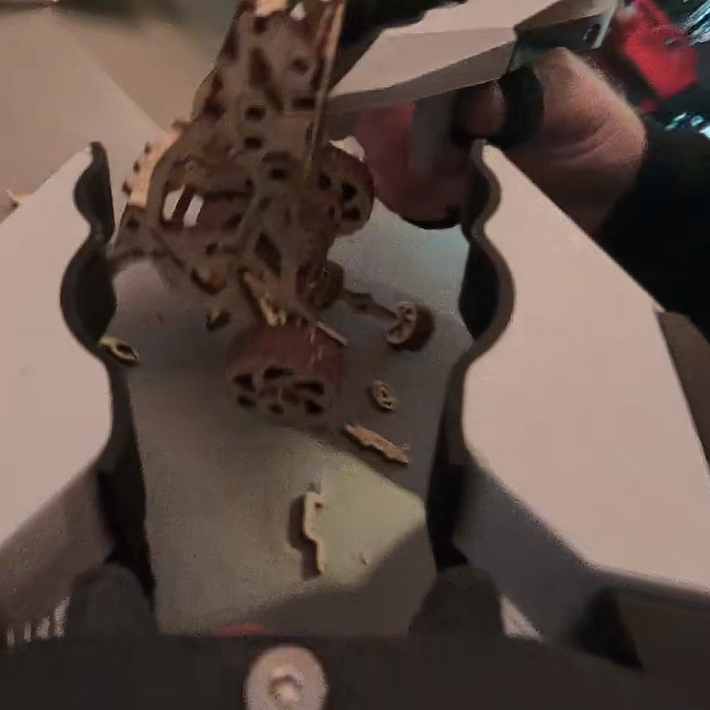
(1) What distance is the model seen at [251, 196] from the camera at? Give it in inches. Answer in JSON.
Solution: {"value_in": 6.1}
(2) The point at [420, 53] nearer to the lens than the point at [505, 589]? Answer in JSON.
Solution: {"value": false}
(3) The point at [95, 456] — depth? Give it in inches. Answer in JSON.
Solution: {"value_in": 2.8}
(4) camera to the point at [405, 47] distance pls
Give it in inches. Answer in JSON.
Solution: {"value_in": 6.8}
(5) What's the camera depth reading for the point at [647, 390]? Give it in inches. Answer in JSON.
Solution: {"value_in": 3.3}
